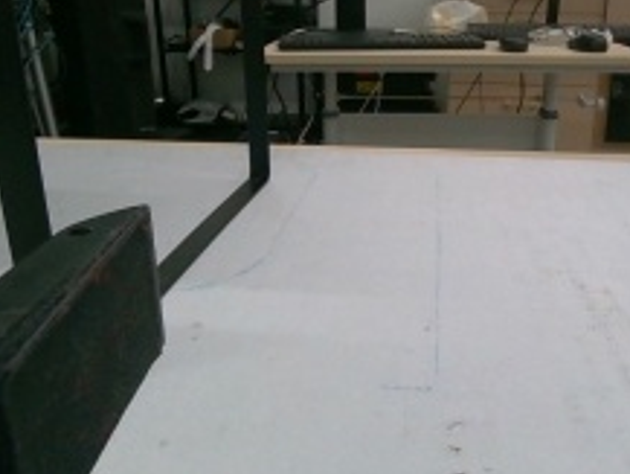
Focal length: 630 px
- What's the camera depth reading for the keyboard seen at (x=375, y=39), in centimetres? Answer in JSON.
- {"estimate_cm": 131.0}
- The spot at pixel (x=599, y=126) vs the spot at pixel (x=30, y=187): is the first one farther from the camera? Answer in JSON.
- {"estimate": true}
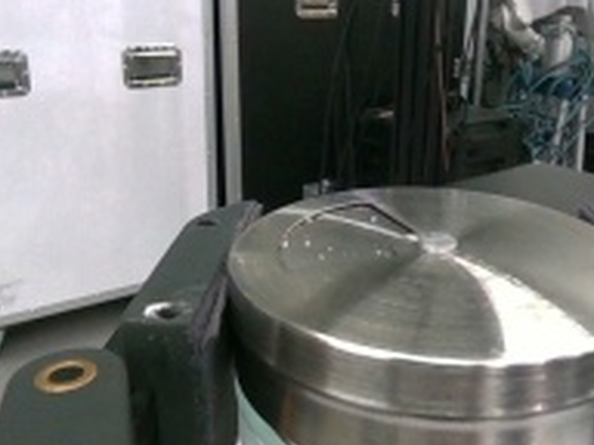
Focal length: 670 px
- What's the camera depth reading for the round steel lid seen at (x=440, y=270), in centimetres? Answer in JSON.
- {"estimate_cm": 8.0}
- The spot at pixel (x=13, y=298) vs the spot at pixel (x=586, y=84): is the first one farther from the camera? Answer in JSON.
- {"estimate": false}
